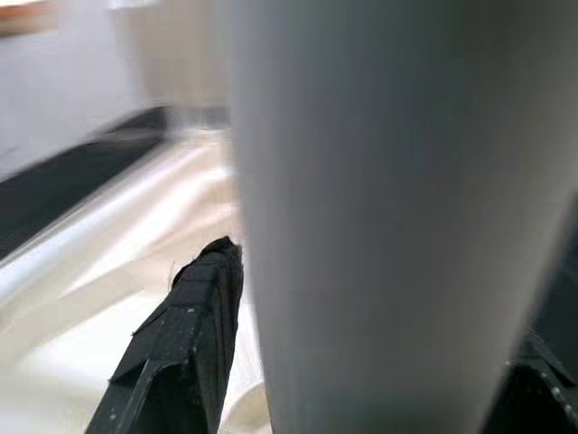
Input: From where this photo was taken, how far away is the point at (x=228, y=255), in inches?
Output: About 3.5 inches
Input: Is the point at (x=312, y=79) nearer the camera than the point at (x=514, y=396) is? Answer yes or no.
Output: Yes
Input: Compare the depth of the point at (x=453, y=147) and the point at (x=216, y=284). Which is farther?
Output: The point at (x=216, y=284)
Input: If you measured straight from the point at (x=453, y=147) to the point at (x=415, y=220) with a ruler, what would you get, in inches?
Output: About 0.3 inches
